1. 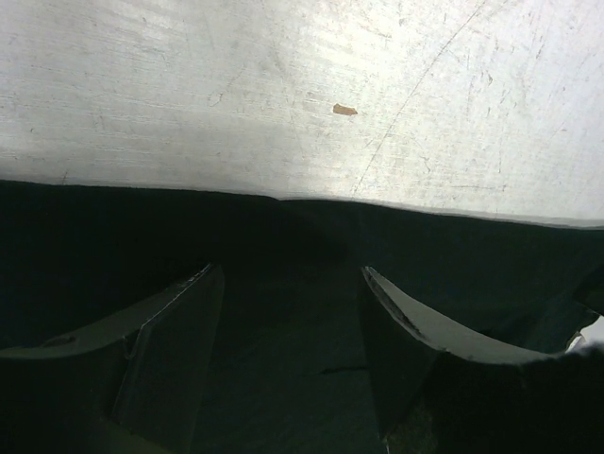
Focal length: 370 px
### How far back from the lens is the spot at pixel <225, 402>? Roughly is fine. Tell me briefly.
Approximately 0.19 m.

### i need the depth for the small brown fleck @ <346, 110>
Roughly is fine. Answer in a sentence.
The depth is 0.15 m.

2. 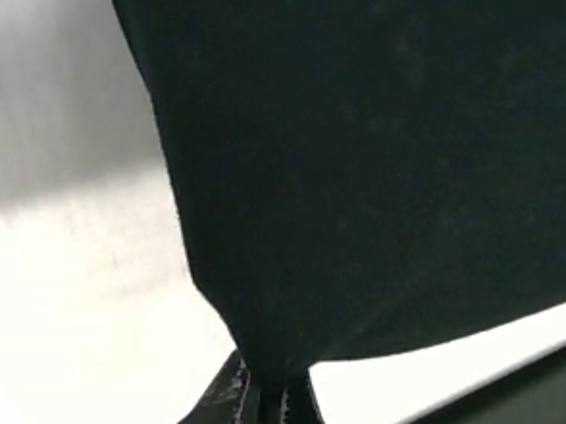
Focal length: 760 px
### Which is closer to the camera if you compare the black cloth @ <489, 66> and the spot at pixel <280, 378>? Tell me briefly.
Should be the spot at pixel <280, 378>.

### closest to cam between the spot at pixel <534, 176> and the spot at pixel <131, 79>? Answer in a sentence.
It's the spot at pixel <131, 79>.

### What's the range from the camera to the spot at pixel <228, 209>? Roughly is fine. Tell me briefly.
Somewhere near 0.20 m.

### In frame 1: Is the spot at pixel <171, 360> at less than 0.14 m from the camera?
Yes.

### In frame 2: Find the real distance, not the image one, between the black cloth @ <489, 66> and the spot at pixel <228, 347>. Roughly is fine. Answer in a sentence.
I get 0.11 m.

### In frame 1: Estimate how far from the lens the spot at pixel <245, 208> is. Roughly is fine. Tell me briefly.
Roughly 0.14 m.

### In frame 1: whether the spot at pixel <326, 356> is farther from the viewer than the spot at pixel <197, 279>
Yes.

